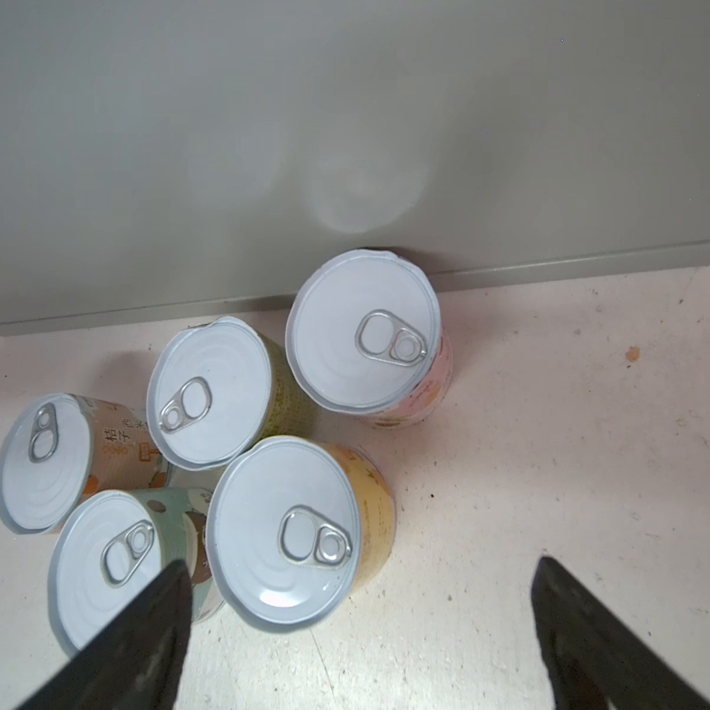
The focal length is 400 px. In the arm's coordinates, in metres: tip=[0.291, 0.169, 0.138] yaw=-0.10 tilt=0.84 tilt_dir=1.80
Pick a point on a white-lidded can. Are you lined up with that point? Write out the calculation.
White-lidded can: at (368, 344)
Spot straight below the gripper: (432, 531)
Error right in the picture ~ -0.016 m
Error up in the picture ~ 0.079 m
Picture right, in the arm's axes = (cos(yaw), sin(yaw)) = (cos(-0.10), sin(-0.10)) = (0.995, -0.100)
Picture up, in the arm's axes = (-sin(yaw), cos(yaw)) = (0.100, 0.995)
Move = error right * picture right + error up * picture up = -0.016 * (0.995, -0.100) + 0.079 * (0.100, 0.995) = (-0.008, 0.080) m
Target = tip + move = (0.291, 0.169) + (-0.008, 0.080) = (0.283, 0.249) m
Distance to move = sqrt((-0.008)**2 + 0.080**2) = 0.080 m
Lined up (within 0.02 m)? 0.080 >= 0.02, so no
